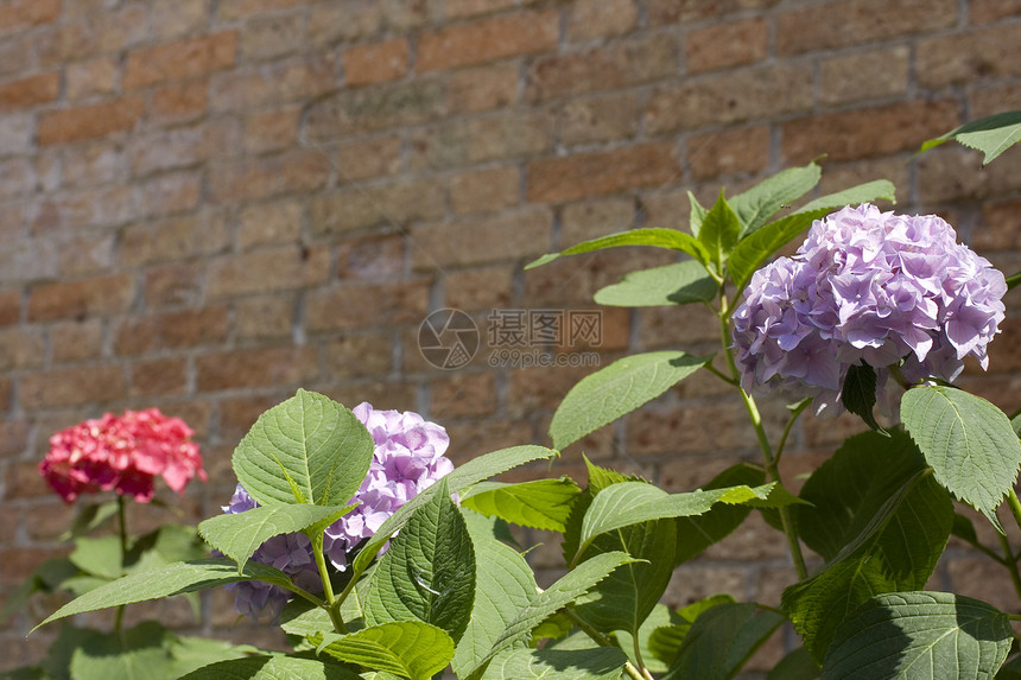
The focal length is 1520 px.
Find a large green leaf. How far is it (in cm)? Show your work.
Location: (169, 584)
Opposite edges: (33, 629), (283, 572)
Size in the image = sqrt((283 - 33)^2 + (629 - 572)^2) = 256 px
Real size ≈ 14.4 cm
Depth = focal length * real size / size in the image = 1520 * 14.4 / 256 = 85.5 cm
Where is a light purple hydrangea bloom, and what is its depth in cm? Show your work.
Location: (866, 306)
Opposite edges: (735, 337), (1001, 275)
Size in the image = sqrt((1001 - 735)^2 + (337 - 275)^2) = 273 px
Real size ≈ 16.7 cm
Depth = focal length * real size / size in the image = 1520 * 16.7 / 273 = 93.0 cm
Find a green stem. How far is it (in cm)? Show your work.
Location: (762, 443)
Opposite edges: (722, 296), (805, 578)
Size in the image = sqrt((805 - 722)^2 + (578 - 296)^2) = 294 px
Real size ≈ 19.9 cm
Depth = focal length * real size / size in the image = 1520 * 19.9 / 294 = 102.9 cm
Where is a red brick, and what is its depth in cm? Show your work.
Location: (867, 131)
Opposite edges: (781, 145), (956, 116)
Size in the image = sqrt((956 - 781)^2 + (145 - 116)^2) = 177 px
Real size ≈ 19.4 cm
Depth = focal length * real size / size in the image = 1520 * 19.4 / 177 = 166.6 cm
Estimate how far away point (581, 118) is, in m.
1.831
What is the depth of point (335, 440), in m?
0.925
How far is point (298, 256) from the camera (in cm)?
197.1
